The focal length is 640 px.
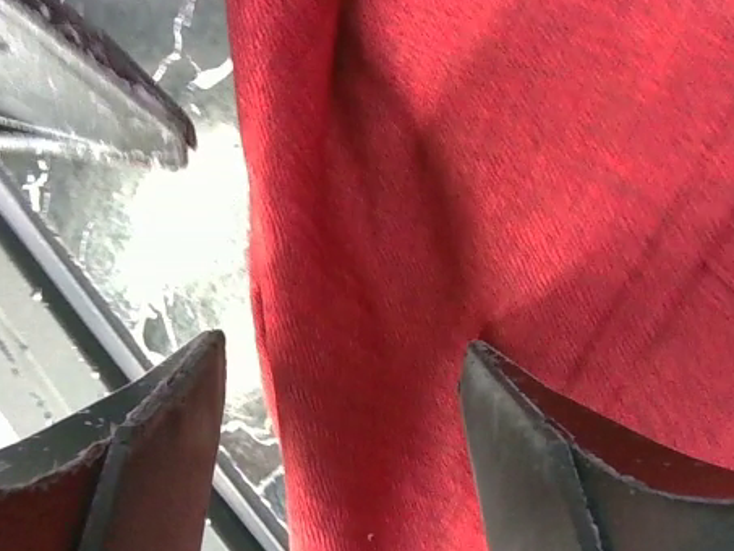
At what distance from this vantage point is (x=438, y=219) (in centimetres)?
14.9

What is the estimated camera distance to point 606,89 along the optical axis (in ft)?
0.403

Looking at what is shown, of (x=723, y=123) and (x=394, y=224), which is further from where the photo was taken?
(x=394, y=224)

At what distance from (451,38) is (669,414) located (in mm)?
92

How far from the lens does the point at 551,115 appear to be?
0.129 m

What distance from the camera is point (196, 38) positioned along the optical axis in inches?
7.38

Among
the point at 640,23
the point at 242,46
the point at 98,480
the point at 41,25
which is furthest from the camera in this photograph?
the point at 242,46

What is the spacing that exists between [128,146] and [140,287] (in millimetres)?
144

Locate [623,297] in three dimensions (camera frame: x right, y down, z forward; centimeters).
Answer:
(5.2, 0.4, 13.2)

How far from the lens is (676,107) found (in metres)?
0.118

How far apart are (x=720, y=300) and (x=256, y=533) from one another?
0.682 ft

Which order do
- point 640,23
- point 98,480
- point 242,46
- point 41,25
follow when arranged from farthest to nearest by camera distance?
point 242,46
point 640,23
point 41,25
point 98,480

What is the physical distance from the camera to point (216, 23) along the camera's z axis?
181mm

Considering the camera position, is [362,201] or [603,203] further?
[362,201]

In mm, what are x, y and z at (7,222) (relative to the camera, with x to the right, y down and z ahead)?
(-177, -26, 303)

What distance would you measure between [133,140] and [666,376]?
0.116 m

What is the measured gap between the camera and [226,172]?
0.199 meters

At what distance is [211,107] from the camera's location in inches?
7.62

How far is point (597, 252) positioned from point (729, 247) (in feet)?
0.078

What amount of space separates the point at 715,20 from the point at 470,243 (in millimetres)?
63

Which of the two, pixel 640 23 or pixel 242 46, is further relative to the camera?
pixel 242 46

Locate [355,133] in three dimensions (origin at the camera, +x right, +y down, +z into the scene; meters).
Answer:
(-0.003, -0.034, 0.151)

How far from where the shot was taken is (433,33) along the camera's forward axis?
0.135 m
